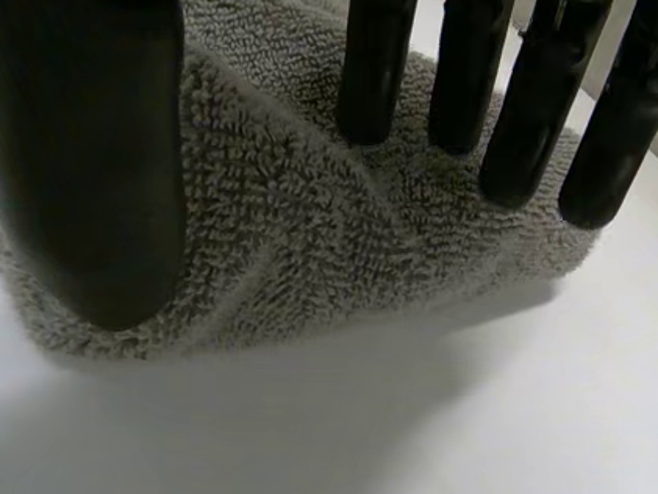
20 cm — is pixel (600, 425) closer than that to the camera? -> No
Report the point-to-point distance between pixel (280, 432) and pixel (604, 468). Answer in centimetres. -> 15.5
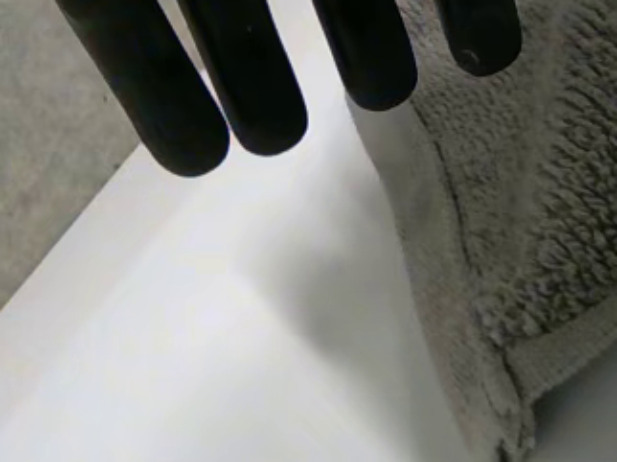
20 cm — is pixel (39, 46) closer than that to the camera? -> No
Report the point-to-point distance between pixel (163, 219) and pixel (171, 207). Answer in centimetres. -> 0.7
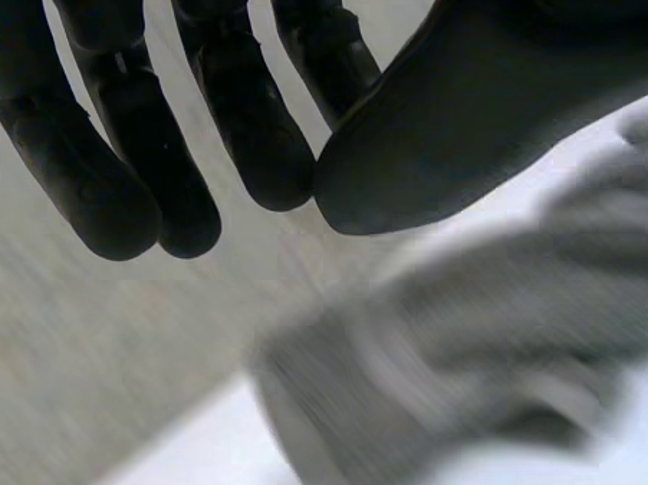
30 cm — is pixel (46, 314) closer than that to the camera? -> No
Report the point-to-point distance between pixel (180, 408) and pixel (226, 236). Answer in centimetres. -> 18.8
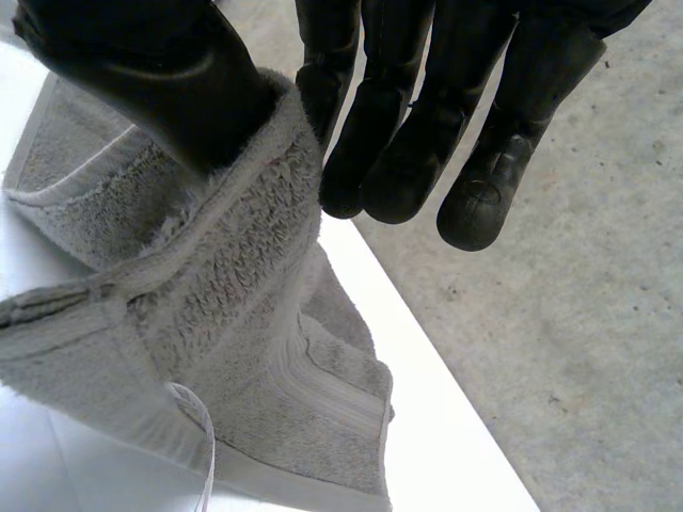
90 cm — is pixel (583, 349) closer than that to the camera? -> Yes
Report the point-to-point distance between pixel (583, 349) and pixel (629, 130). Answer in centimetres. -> 29.7
